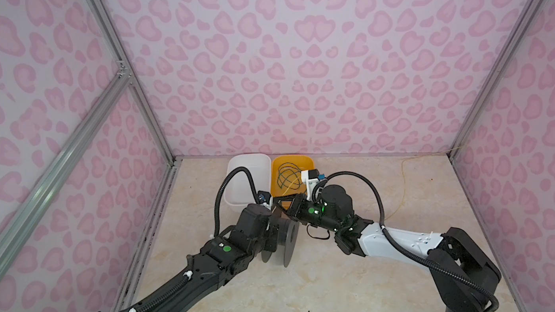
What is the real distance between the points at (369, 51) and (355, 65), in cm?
6.3
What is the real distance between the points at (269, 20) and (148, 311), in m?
0.806
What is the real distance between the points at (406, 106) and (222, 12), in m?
0.700
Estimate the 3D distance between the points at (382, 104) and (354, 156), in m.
0.246
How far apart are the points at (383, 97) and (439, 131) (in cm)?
30.5
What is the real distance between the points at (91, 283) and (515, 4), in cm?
141.2
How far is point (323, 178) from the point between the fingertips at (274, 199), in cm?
15.0
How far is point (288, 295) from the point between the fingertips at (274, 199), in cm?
29.5
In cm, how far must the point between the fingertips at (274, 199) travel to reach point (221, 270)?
31.1
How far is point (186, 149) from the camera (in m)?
1.243
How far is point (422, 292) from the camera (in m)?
0.876
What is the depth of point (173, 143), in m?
1.211
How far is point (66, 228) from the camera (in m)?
0.739
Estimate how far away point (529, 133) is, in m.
0.884
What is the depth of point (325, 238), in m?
0.778
